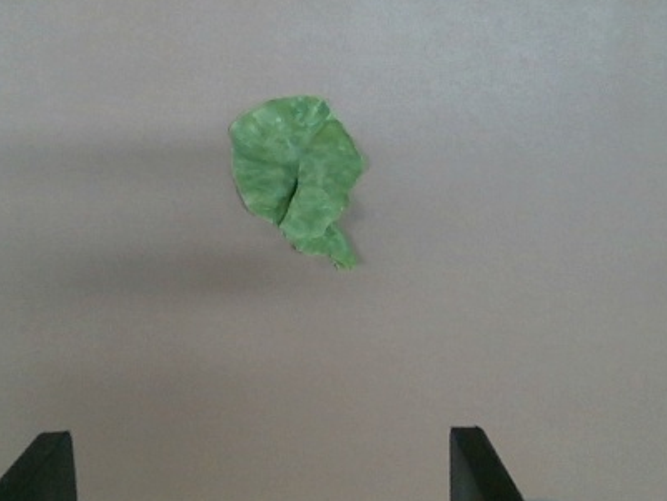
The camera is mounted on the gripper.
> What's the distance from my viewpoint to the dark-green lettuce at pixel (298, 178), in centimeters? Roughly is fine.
approximately 51 centimeters
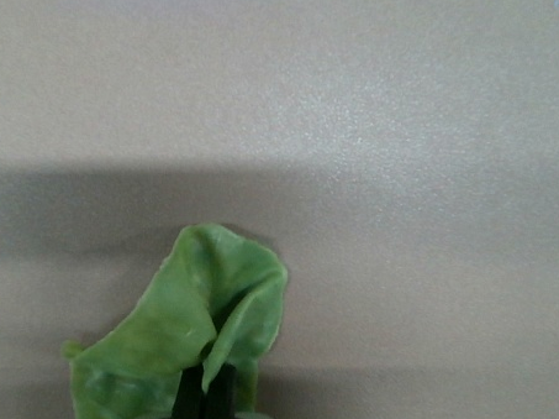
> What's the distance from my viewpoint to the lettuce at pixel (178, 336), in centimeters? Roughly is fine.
approximately 14 centimeters
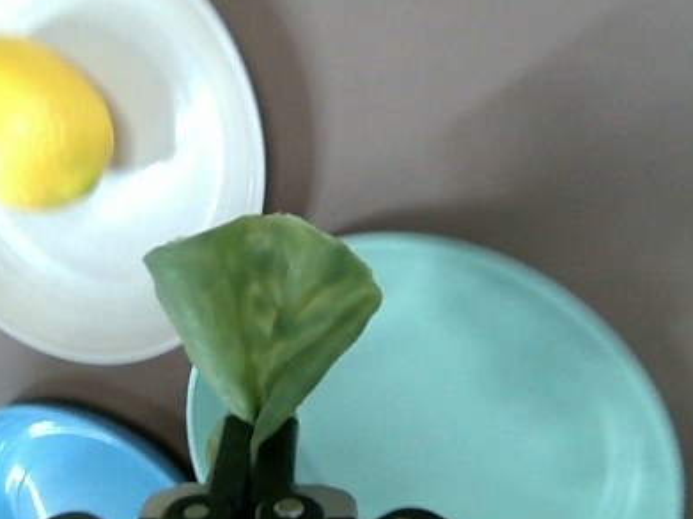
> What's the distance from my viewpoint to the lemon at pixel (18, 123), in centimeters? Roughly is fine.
approximately 25 centimeters
